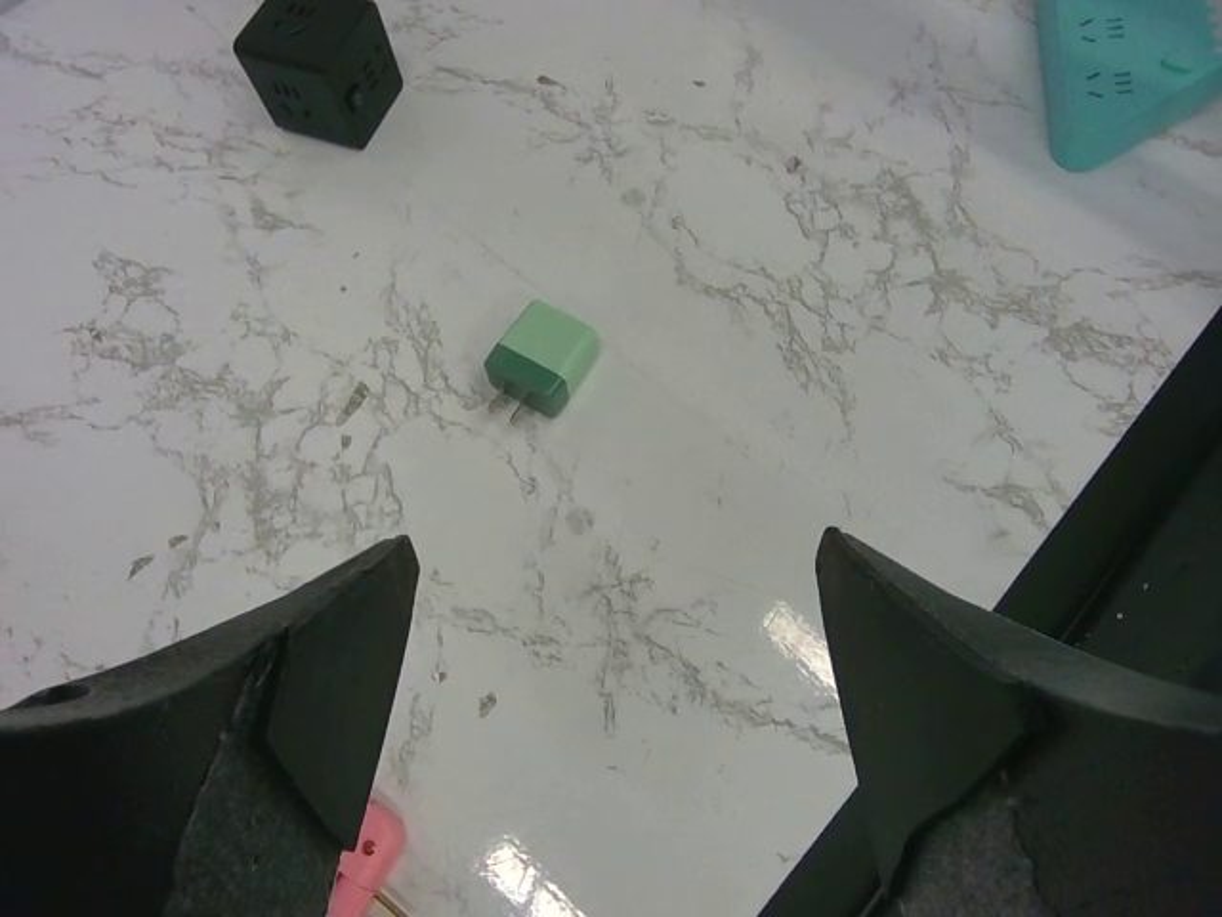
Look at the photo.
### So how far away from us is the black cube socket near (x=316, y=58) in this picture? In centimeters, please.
39.6 centimeters

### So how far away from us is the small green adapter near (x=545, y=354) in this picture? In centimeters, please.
36.2 centimeters

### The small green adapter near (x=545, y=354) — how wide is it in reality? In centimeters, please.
4.2 centimeters

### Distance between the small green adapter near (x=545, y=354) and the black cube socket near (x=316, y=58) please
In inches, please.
8.2 inches

